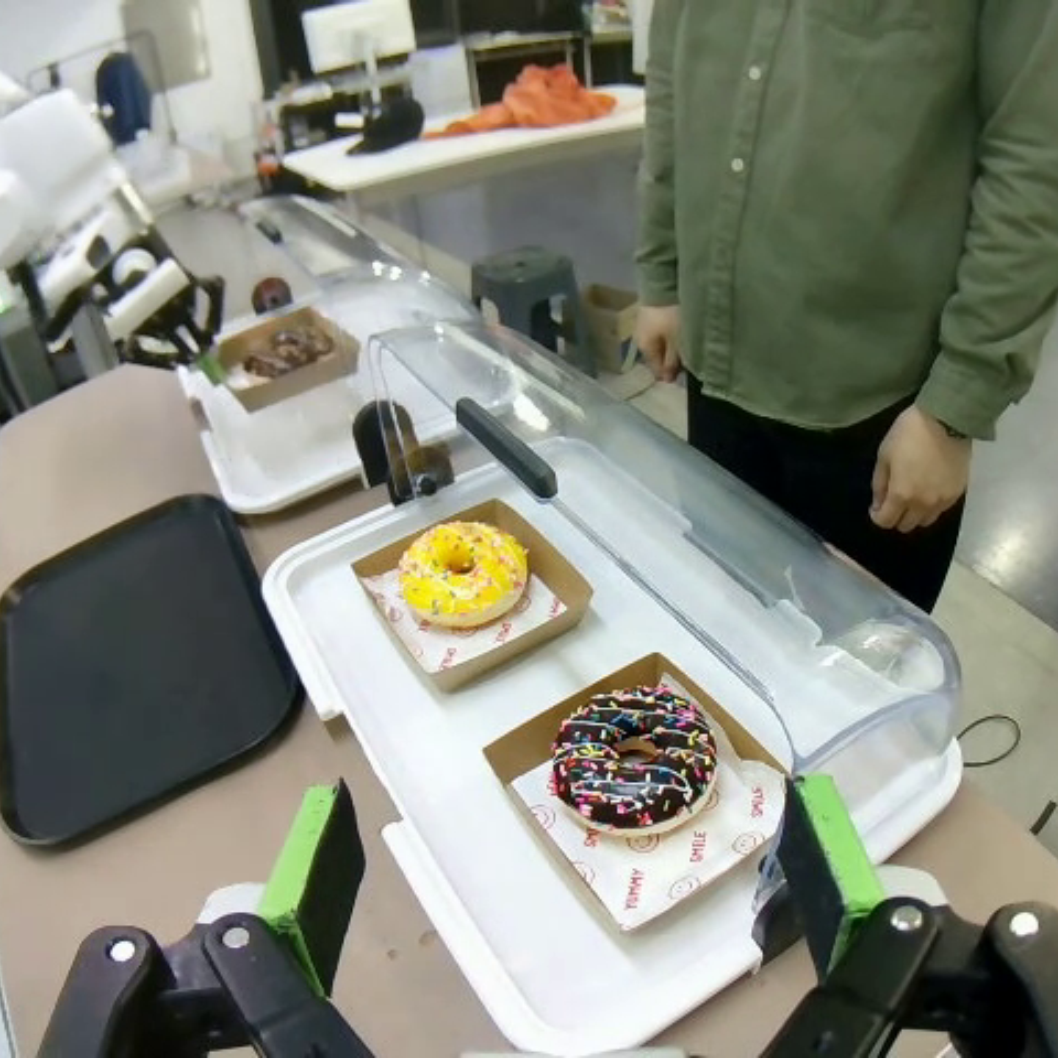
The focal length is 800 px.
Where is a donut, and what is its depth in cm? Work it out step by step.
Pixel: (635, 750)
Opposite edges: (552, 760), (715, 760)
Size in pixels = 715 - 552 = 163 px
Real size ≈ 9.1 cm
Depth = focal length * real size / size in pixels = 800 * 9.1 / 163 = 44.7 cm
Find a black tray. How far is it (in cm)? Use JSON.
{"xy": [142, 666], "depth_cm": 54.9}
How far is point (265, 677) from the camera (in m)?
0.538
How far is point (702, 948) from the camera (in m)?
0.384
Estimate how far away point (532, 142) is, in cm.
172.3
